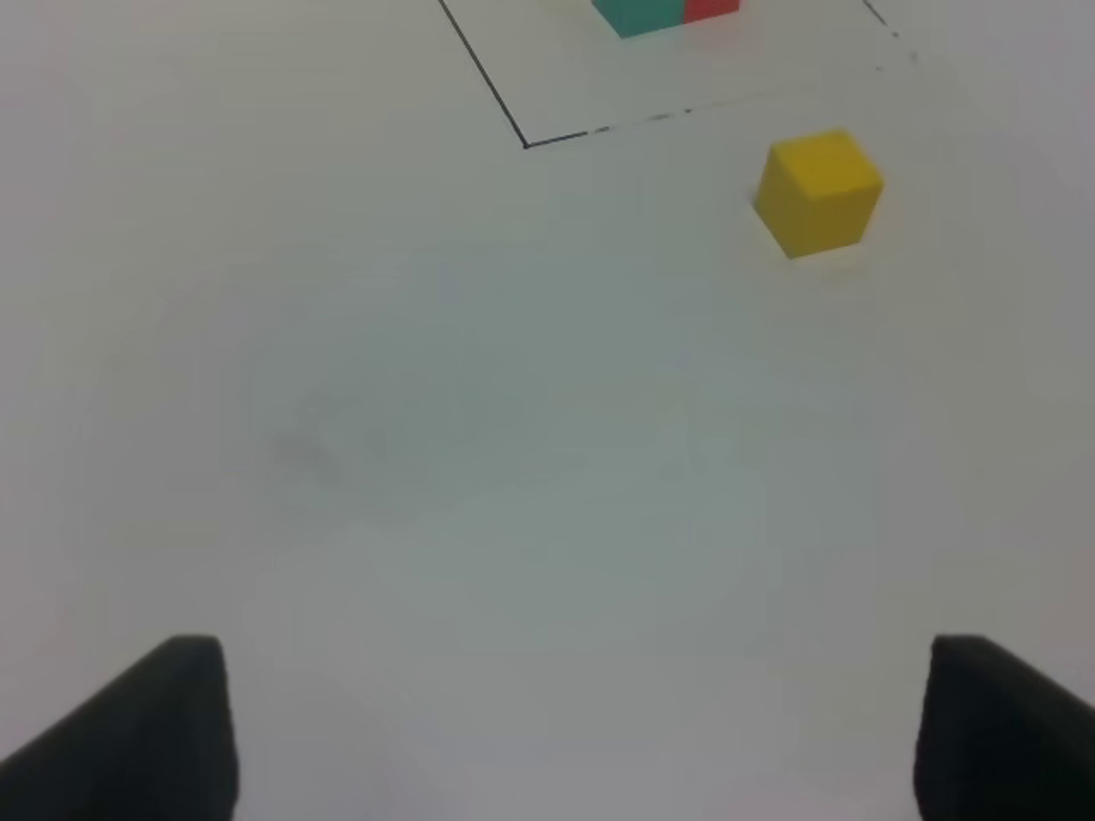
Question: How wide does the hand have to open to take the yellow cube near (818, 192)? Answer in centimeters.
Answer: 6.1cm

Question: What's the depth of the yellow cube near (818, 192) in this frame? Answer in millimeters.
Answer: 472mm

